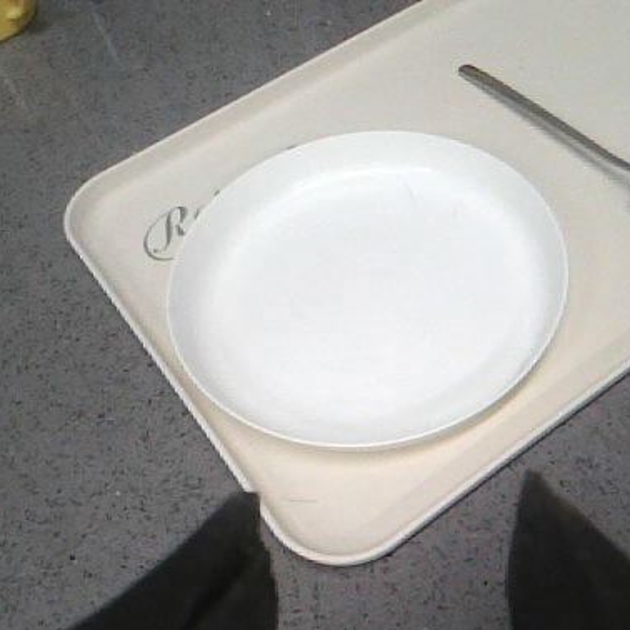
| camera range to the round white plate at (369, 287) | 0.388 m |
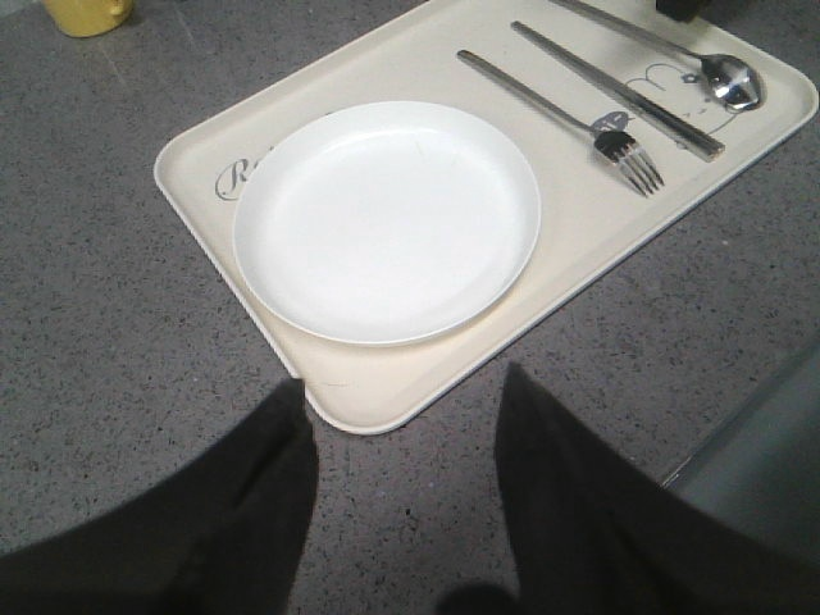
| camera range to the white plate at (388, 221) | 0.388 m |
